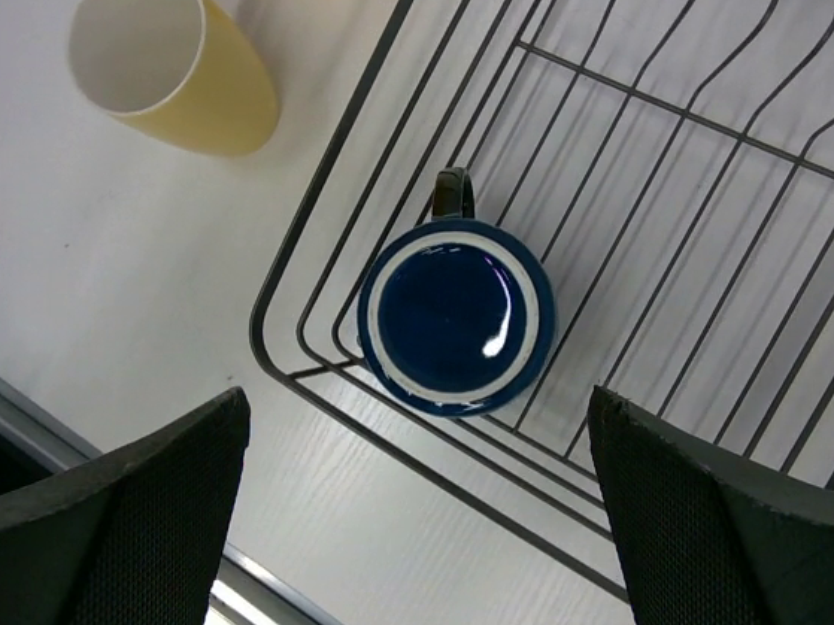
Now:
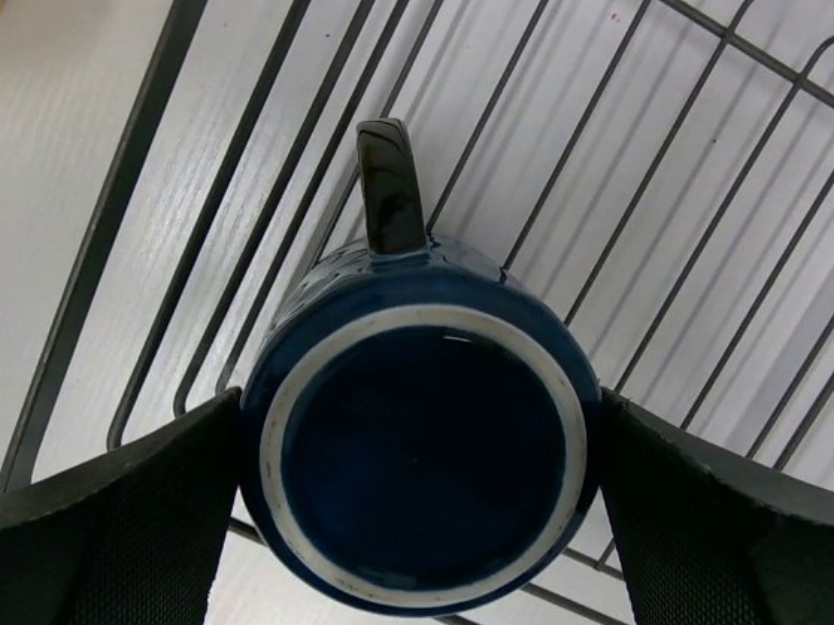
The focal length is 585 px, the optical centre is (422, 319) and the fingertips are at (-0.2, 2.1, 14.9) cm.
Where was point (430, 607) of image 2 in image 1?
[451, 404]
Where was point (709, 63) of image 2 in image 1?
[675, 129]
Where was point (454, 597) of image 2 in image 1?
[464, 397]
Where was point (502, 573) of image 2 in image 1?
[491, 385]
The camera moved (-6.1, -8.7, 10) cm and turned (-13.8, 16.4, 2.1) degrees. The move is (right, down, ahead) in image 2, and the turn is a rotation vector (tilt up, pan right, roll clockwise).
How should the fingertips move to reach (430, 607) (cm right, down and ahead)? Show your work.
Match in image 1: (451, 404)
Lens distortion: small
Without the rotation = (451, 404) rotated by (13.8, -16.4, -2.1) degrees = (281, 264)
Parallax in y = 264 − 607 = -343 px
Pixels from centre = 264 − 319 = -55 px
Depth = (focal length × move down − pixels from centre × move ahead) ÷ parallax = (585 × (-8.7) − (-55) × 10) ÷ (-343) = (-5089.5 − (-550)) ÷ (-343) = -4539.5 ÷ (-343) = 13.2 cm
Right of the camera = (x − centre x) × depth ÷ focal length = (430 − 422) × 13.2 ÷ 585 = 0.2 cm
Down from the camera = (y − centre y) × depth ÷ focal length = (607 − 319) × 13.2 ÷ 585 = 6.5 cm
Offset = (right, down, depth) − fingertips = (0.2, 6.5, 13.2) − (-0.2, 2.1, 14.9) = (0.4, 4.4, -1.7) cm
Would closing now pinch that exact spot? maybe
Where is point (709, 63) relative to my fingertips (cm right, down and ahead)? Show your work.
Match in image 1: (675, 129)
Lens distortion: small
Without the rotation = (675, 129) rotated by (13.8, -16.4, -2.1) degrees = (500, -27)
Parallax in x = 500 − 709 = -209 px
Pixels from centre = 500 − 422 = 78 px
Depth = (focal length × move right − pixels from centre × move ahead) ÷ parallax = (585 × (-6.1) − 78 × 10) ÷ (-209) = (-3568.5 − 780) ÷ (-209) = -4348.5 ÷ (-209) = 20.8 cm
Right of the camera = (x − centre x) × depth ÷ focal length = (709 − 422) × 20.8 ÷ 585 = 10.2 cm
Down from the camera = (y − centre y) × depth ÷ focal length = (63 − 319) × 20.8 ÷ 585 = -9.1 cm
Offset = (right, down, depth) − fingertips = (10.2, -9.1, 20.8) − (-0.2, 2.1, 14.9) = (10.4, -11.2, 5.9) cm
Would closing now pinch that exact spot? no
